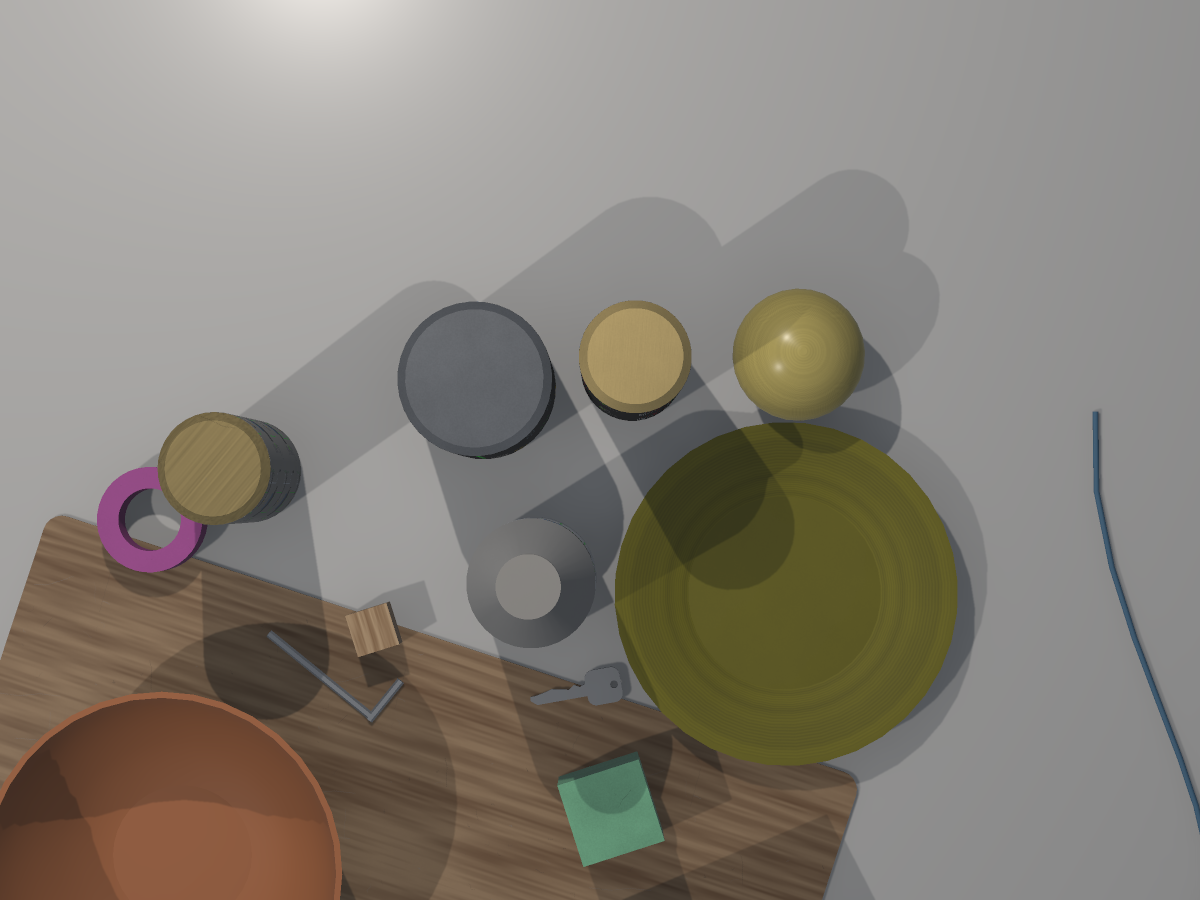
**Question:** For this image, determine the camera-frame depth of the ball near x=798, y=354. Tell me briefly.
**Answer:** 1.30 metres from the camera.

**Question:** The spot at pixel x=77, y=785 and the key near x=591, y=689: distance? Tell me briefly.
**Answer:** Straight line: 0.27 metres.

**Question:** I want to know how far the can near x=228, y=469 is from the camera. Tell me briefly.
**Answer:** That's 1.23 metres.

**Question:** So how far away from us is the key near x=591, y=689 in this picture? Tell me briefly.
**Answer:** The depth is 1.36 metres.

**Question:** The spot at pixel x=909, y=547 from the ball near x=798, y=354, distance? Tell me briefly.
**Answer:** ~0.13 metres

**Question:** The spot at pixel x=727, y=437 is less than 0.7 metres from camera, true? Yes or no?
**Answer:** No

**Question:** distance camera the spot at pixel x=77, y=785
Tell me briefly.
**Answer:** 1.34 metres.

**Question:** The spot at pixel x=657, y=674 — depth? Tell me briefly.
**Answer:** I'd say 1.35 metres.

